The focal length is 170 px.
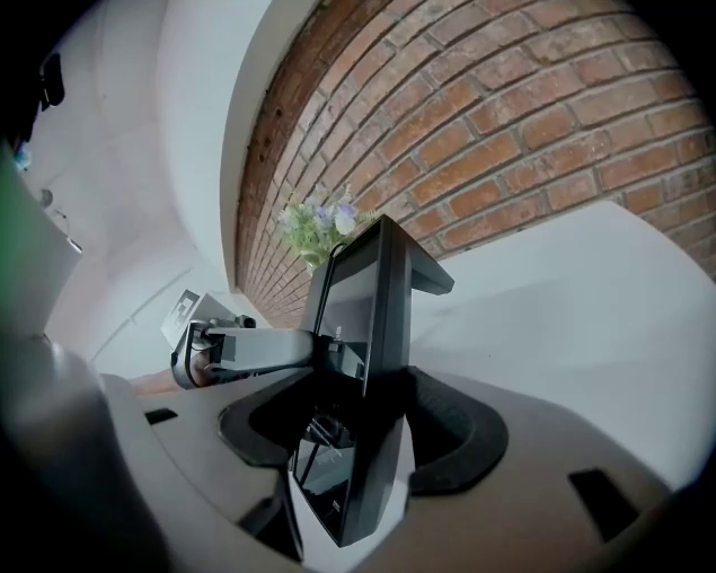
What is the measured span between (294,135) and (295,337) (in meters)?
0.572

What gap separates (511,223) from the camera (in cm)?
25.8

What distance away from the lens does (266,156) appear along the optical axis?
19.19 inches

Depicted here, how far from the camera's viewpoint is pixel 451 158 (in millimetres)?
254

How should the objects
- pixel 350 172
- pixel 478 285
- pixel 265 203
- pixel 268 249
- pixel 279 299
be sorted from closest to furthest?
1. pixel 478 285
2. pixel 350 172
3. pixel 265 203
4. pixel 268 249
5. pixel 279 299

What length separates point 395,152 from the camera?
0.303 m

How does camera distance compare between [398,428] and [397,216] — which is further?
[397,216]

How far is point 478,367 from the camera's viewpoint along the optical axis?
0.475 feet

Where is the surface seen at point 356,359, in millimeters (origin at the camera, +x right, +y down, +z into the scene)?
(-1, 45, 100)

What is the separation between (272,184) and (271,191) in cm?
3.5

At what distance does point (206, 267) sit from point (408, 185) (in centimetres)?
312.9

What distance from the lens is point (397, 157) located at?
1.005ft

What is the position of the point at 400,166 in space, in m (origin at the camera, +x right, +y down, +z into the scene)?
(0.092, -0.258, 0.316)

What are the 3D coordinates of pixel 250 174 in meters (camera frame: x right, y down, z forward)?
(-0.468, -0.490, 0.591)

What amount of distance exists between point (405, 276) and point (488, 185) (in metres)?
0.310

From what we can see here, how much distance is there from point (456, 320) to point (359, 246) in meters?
0.184

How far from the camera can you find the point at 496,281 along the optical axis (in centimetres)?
21.6

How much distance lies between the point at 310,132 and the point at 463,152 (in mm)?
388

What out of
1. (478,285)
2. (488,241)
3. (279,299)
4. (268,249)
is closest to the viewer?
(478,285)

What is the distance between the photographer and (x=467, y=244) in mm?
337

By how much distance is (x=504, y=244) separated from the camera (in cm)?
26.5

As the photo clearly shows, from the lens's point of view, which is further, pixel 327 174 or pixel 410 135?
pixel 327 174

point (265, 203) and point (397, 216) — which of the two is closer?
point (397, 216)
